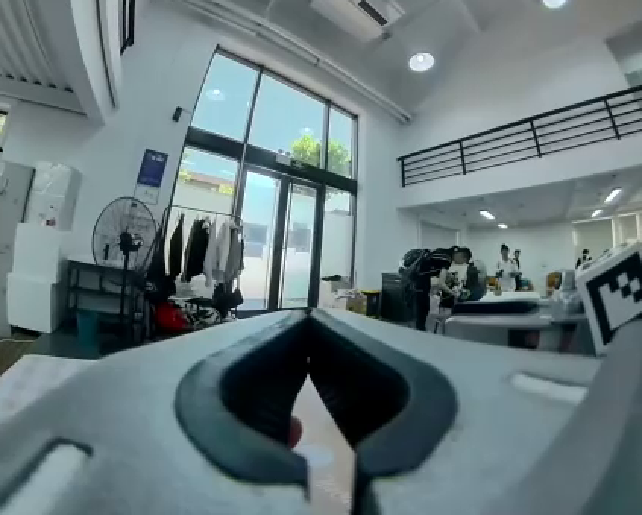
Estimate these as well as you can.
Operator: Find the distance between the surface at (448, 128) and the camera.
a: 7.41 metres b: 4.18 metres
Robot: b: 4.18 metres
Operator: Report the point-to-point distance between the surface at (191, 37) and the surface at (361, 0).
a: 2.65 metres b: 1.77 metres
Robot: a: 2.65 metres
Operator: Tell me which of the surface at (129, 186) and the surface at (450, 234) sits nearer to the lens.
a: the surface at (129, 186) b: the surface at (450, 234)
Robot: a: the surface at (129, 186)
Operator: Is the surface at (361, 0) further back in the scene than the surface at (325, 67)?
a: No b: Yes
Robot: a: No
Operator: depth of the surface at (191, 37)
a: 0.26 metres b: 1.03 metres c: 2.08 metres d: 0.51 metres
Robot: c: 2.08 metres
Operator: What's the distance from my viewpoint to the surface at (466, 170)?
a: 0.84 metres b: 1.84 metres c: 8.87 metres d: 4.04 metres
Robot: d: 4.04 metres
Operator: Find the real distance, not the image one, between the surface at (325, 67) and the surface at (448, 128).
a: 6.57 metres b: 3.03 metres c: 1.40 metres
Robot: b: 3.03 metres
